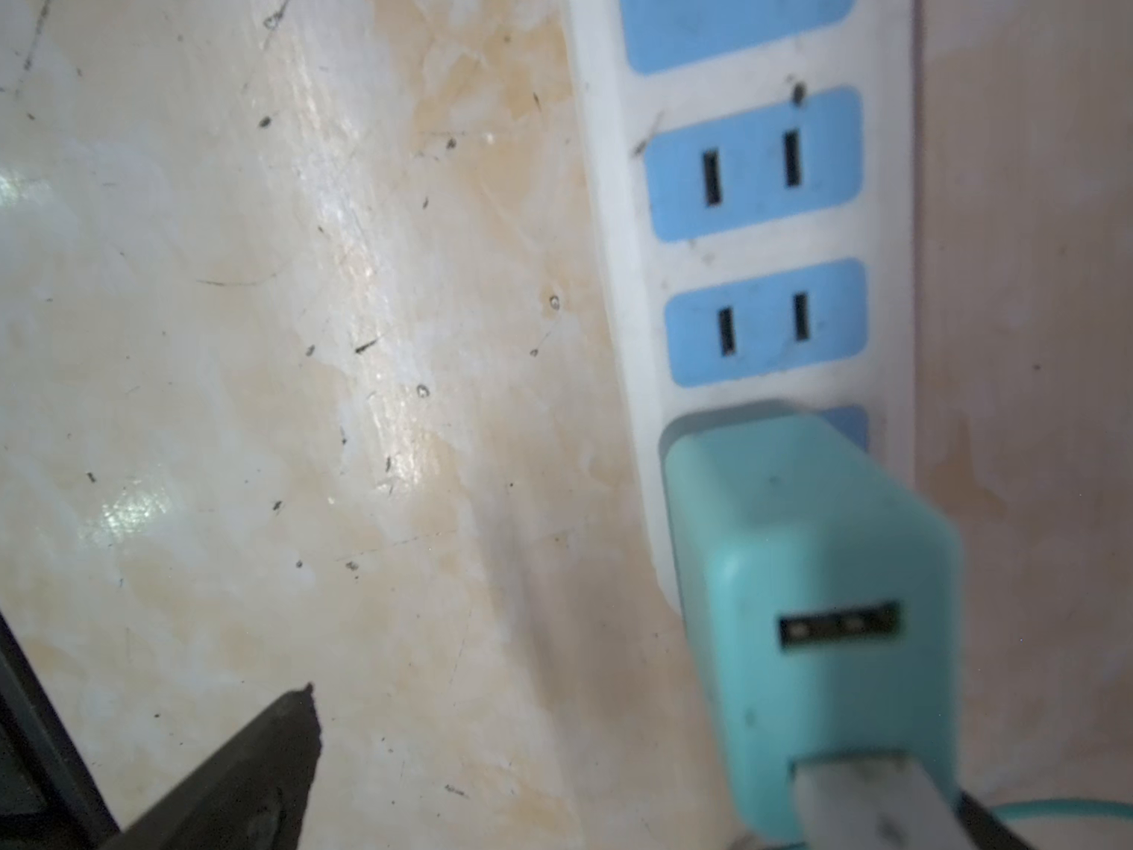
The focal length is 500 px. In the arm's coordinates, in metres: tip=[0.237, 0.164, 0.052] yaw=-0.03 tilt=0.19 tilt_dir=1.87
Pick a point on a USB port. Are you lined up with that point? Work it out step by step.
USB port: pixel (869, 620)
Spot straight below the gripper: (562, 571)
Gap right in the image ≈ 0.037 m
Gap up in the image ≈ 0.040 m (measured parallel to the ground, though from here the point appears below the landing spot)
Image right, in the arm's axes = (cos(yaw), sin(yaw)) = (cos(-0.03), sin(-0.03)) = (1.000, -0.030)
Image up, in the arm's axes = (-sin(yaw), cos(yaw)) = (0.030, 1.000)
Move = gap right × image right + gap up × image up = 0.037 × (1.000, -0.030) + 0.040 × (0.030, 1.000) = (0.038, 0.039) m
New position = tip + move = (0.237, 0.164) + (0.038, 0.039) = (0.275, 0.203) m
Distance to move = √(0.038² + 0.039²) = 0.054 m
Lined up (within 0.02 m)? 0.054 ≥ 0.02, so no
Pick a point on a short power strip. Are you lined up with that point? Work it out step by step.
Short power strip: pixel (744, 104)
Spot straight below the gripper: (562, 571)
Gap right in the image ≈ 0.030 m
Gap up in the image ≈ 0.098 m
Image right, in the arm's axes = (cos(yaw), sin(yaw)) = (cos(-0.03), sin(-0.03)) = (1.000, -0.030)
Image up, in the arm's axes = (-sin(yaw), cos(yaw)) = (0.030, 1.000)
Move = gap right × image right + gap up × image up = 0.030 × (1.000, -0.030) + 0.098 × (0.030, 1.000) = (0.033, 0.097) m
New position = tip + move = (0.237, 0.164) + (0.033, 0.097) = (0.270, 0.261) m
Distance to move = √(0.033² + 0.097²) = 0.102 m
Lined up (within 0.02 m)? 0.102 ≥ 0.02, so no
